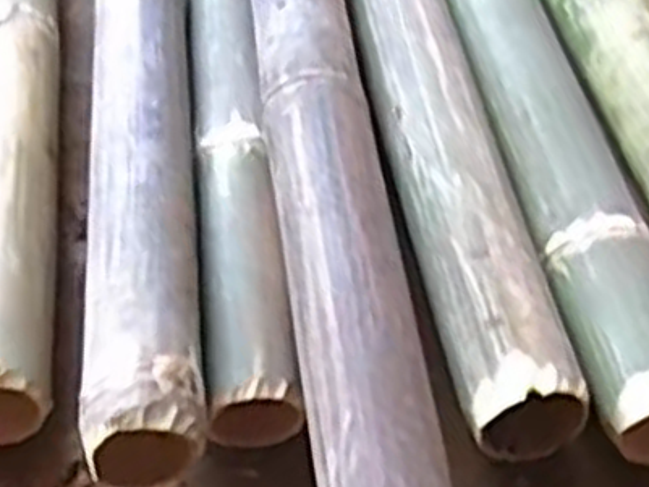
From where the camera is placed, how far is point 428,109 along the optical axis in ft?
2.31

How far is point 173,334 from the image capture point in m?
0.59

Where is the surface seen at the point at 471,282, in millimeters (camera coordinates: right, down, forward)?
(80, 21, 612)

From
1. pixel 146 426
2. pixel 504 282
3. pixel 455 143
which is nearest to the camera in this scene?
pixel 146 426

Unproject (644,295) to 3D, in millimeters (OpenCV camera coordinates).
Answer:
(174, 28, 615)

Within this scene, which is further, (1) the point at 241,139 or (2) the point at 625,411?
(1) the point at 241,139

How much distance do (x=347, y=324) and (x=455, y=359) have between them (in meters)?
0.07

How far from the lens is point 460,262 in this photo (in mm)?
623

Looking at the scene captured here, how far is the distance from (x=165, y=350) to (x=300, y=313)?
7.4 cm

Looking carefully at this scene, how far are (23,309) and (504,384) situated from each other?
27.7 centimetres

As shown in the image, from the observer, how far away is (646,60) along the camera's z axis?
73.8 centimetres

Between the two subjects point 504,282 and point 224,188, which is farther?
point 224,188

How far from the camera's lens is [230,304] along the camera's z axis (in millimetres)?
644

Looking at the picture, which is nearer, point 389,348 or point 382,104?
point 389,348

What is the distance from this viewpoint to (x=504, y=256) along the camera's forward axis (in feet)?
2.04

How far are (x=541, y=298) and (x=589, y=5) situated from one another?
0.28 meters

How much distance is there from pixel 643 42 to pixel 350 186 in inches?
9.90

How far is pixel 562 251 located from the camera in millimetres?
650

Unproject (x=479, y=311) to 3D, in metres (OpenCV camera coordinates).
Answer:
(0.082, 0.036, 0.600)

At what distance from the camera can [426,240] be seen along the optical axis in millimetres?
647

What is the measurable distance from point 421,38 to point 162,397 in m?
0.31

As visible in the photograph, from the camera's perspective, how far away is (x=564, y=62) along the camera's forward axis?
778 millimetres

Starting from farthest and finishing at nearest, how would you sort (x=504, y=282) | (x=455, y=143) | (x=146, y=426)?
(x=455, y=143)
(x=504, y=282)
(x=146, y=426)
